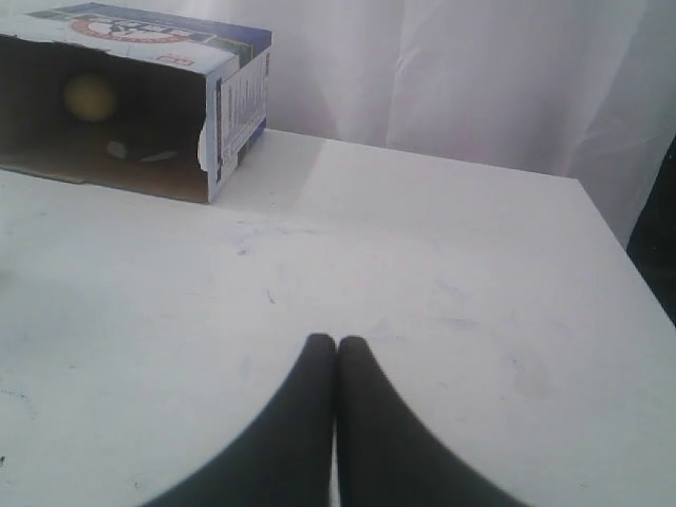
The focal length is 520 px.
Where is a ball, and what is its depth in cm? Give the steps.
Pixel: (90, 97)
Edge pixels: (90, 73), (90, 121)
Size in pixels = 121 − 73 = 48 px
Actual size ≈ 5.8 cm
Depth = focal length × actual size ÷ size in pixels = 520 × 5.8 ÷ 48 = 62.8 cm
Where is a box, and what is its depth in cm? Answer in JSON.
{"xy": [184, 148], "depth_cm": 62.9}
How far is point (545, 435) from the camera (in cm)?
33.9
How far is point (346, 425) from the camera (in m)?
0.082
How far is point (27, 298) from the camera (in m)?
0.383
